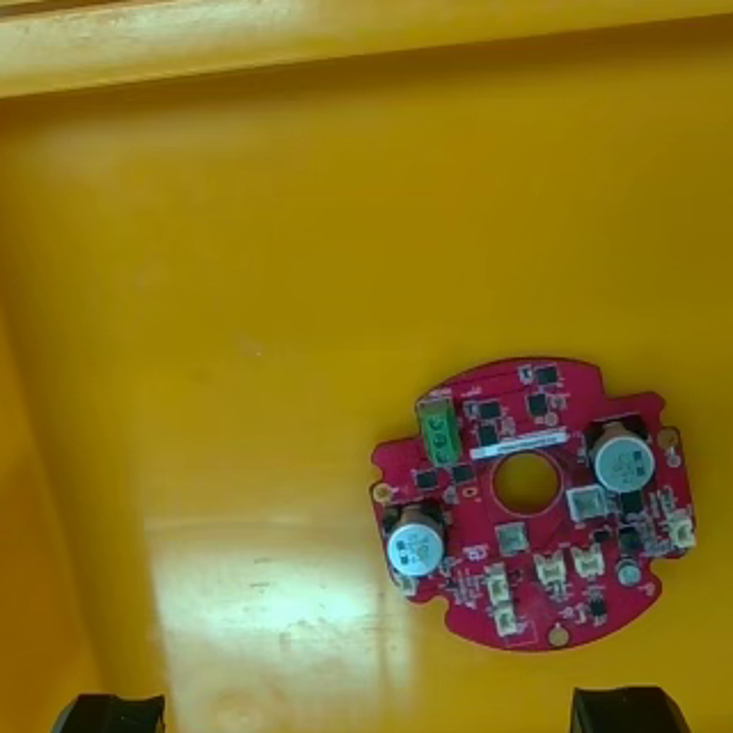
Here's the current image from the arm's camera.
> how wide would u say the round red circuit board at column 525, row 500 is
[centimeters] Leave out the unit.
8.9
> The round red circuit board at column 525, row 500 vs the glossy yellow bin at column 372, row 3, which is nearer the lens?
glossy yellow bin
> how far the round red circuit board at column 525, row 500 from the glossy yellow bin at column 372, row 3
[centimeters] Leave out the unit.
15.8
